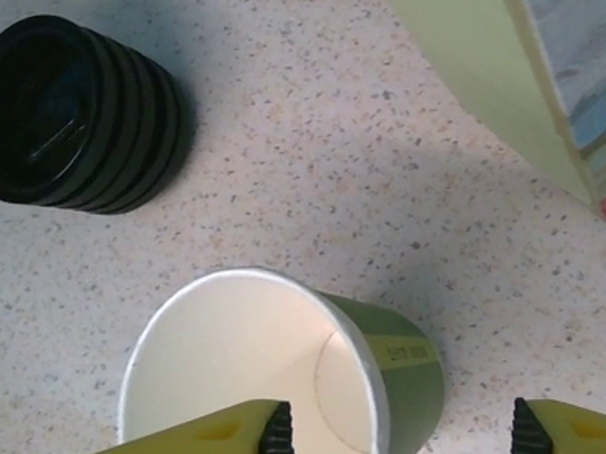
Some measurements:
| jaw tip to the green cup seen at (249, 368) distance | 0.159 m |
